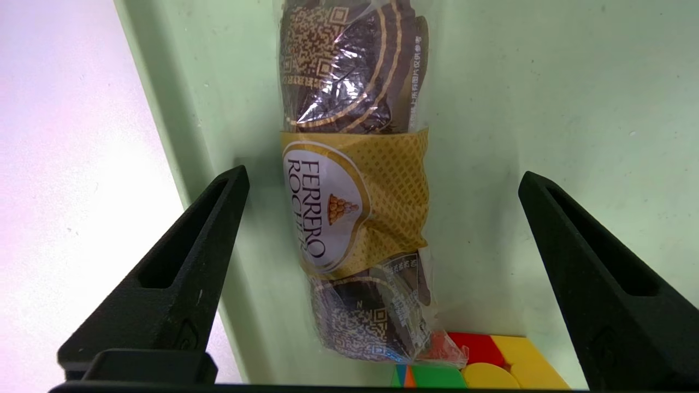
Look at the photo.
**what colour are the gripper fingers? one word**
Black

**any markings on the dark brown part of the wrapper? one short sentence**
It has QR codes and curved gold lines printed on it.

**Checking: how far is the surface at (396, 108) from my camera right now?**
9.1 cm

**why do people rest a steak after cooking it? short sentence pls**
Resting helps the meat hold on to its juices when it's cut.

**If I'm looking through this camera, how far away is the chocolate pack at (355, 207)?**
9.6 cm

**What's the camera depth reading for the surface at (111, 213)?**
12.8 cm

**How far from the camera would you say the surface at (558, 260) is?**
9.2 cm

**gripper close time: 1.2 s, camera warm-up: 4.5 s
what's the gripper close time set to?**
1.2 s

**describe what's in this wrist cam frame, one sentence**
A wrapped Ferrero Rocher pack lies on a pale green surface between two black gripper fingers, with some brightly coloured pieces at the bottom edge.

